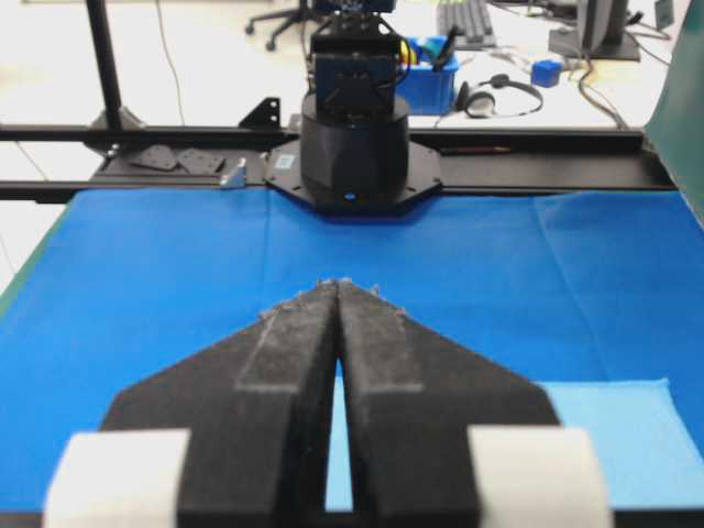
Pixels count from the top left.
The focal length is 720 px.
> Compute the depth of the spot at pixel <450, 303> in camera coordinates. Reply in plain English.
That's 61 centimeters.
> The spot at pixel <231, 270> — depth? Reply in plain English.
Depth: 66 centimeters.
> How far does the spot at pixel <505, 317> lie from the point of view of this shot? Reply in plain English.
That's 60 centimeters.
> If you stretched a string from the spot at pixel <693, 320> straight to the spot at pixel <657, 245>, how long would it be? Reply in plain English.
12 centimeters or so.
